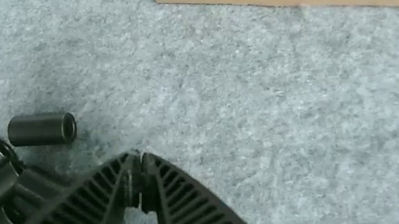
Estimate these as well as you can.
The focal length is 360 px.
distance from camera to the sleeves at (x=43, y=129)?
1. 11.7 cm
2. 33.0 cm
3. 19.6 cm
3
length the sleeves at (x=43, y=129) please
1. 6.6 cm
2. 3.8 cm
2
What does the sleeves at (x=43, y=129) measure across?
1.7 cm.
